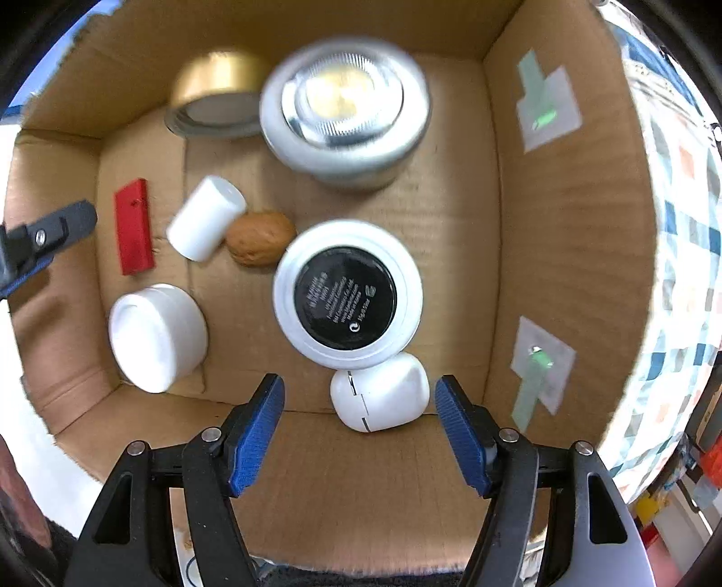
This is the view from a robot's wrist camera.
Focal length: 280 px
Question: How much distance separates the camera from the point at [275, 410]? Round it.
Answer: About 4 inches.

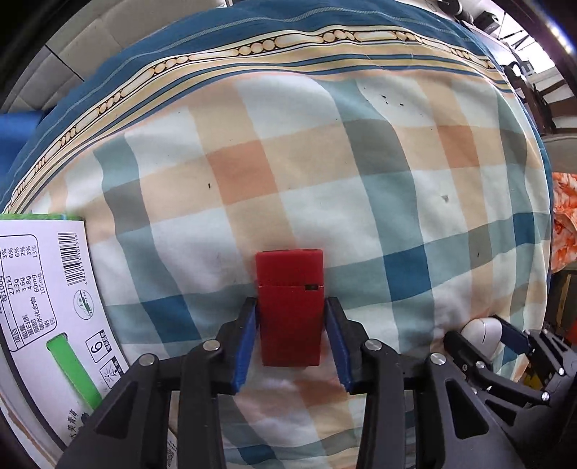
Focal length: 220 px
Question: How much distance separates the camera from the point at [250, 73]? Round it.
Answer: About 4 inches.

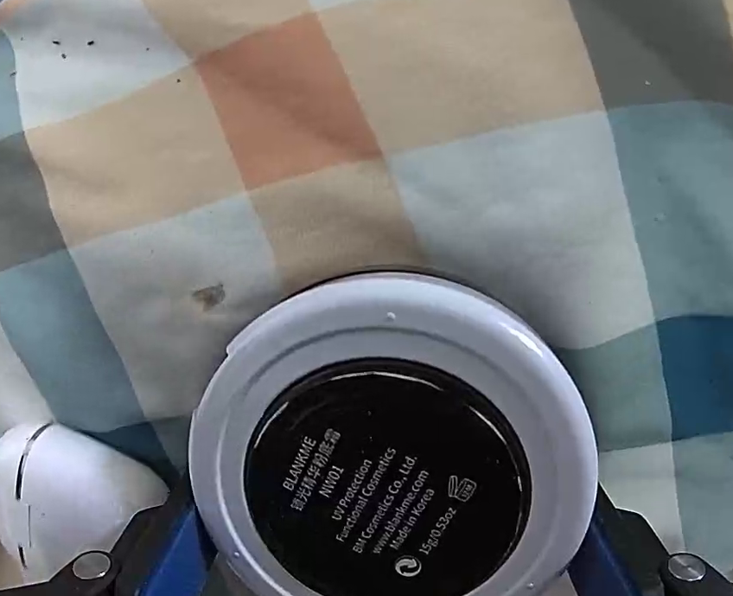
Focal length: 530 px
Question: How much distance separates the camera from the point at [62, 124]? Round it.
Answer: About 4 inches.

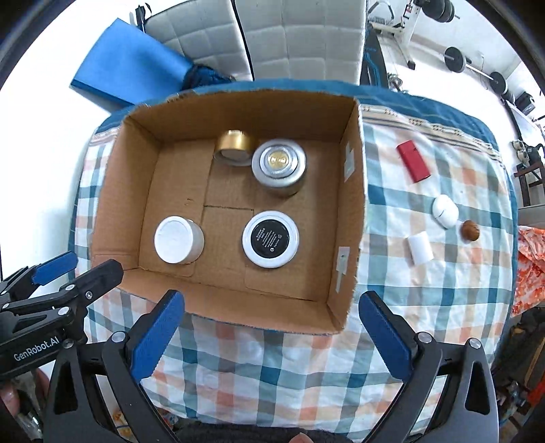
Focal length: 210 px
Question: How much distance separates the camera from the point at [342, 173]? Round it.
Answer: About 10 inches.

